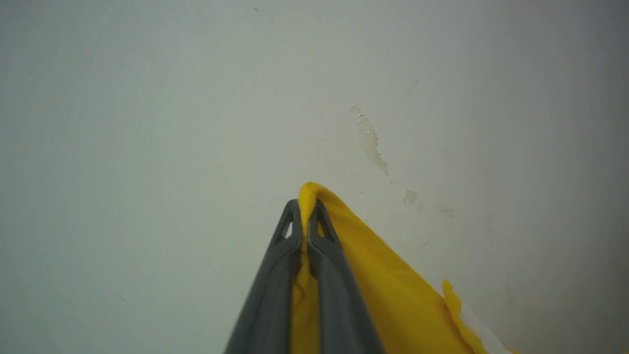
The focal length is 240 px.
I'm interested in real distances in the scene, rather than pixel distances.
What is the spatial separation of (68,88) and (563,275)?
0.651 meters

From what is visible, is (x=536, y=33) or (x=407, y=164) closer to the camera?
(x=407, y=164)

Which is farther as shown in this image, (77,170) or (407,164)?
(77,170)

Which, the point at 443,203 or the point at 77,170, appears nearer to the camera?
the point at 443,203

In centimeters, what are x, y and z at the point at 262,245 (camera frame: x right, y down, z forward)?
(-5.8, 8.5, 27.6)

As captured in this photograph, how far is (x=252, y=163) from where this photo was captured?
276 millimetres

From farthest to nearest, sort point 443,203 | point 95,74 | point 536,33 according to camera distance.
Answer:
point 536,33
point 95,74
point 443,203

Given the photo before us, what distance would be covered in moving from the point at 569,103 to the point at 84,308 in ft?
2.196

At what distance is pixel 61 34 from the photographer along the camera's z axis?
0.981ft

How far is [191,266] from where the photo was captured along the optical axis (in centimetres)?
27.8

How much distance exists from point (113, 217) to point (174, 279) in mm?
106

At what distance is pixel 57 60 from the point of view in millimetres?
301

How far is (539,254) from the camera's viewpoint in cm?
26.6

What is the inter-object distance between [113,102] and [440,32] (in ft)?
1.373

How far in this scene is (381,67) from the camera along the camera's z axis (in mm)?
279

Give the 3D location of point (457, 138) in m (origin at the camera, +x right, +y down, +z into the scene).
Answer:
(0.164, -0.037, 0.274)

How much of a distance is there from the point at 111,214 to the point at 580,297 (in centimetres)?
56.5

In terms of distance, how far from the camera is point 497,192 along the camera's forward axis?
0.883ft

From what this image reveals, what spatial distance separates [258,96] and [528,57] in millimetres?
358

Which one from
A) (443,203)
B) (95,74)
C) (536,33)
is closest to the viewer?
(443,203)

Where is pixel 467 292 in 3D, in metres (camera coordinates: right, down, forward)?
(0.173, 0.137, 0.269)

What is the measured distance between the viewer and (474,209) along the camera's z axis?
0.270 metres

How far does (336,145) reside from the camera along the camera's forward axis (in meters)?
0.276
